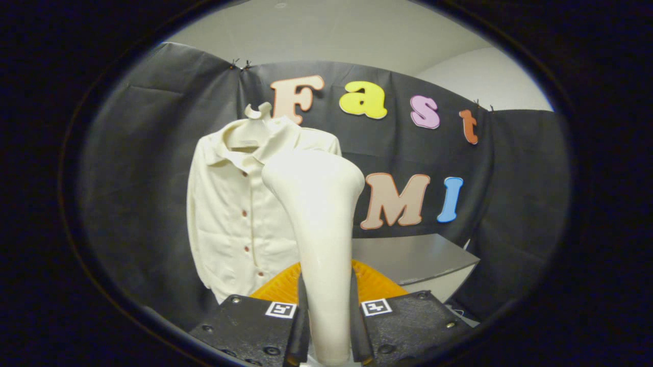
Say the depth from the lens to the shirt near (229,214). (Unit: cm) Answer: about 32.1 centimetres
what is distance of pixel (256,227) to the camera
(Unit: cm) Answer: about 33.0 centimetres
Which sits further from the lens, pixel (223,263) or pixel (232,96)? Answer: pixel (232,96)
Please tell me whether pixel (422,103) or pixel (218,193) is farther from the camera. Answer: pixel (422,103)
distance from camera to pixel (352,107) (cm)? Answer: about 65.5 centimetres
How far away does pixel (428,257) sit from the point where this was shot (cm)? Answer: about 43.0 centimetres
